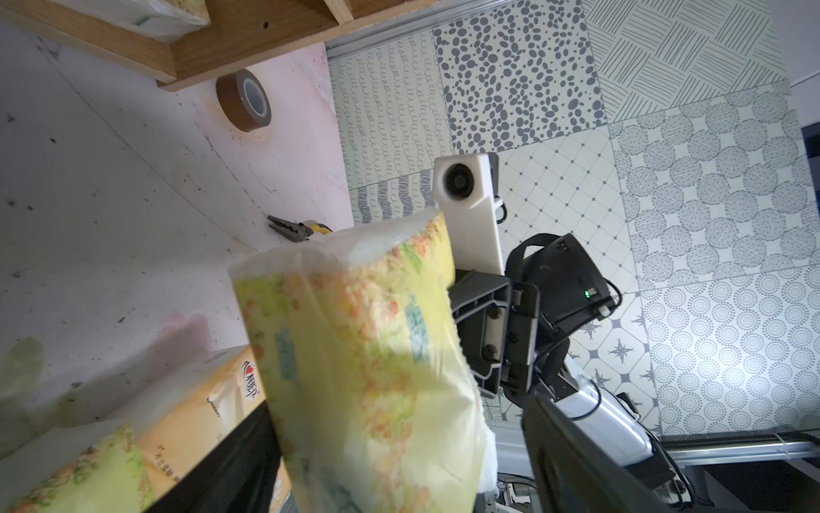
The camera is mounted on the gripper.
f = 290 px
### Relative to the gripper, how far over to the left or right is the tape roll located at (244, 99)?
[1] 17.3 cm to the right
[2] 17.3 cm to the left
2

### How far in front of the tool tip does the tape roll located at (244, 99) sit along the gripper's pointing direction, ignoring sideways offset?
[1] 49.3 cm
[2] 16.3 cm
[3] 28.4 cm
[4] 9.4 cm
3

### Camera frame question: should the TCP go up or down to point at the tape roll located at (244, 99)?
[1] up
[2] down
1

